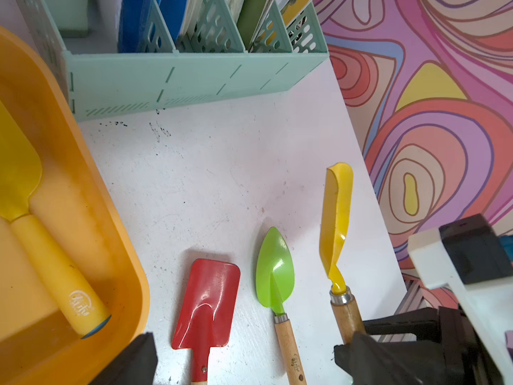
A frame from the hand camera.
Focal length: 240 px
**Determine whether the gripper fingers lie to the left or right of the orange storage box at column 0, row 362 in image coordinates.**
Right.

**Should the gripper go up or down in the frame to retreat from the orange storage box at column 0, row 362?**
Up.

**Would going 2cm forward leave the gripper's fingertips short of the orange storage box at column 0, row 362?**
Yes.

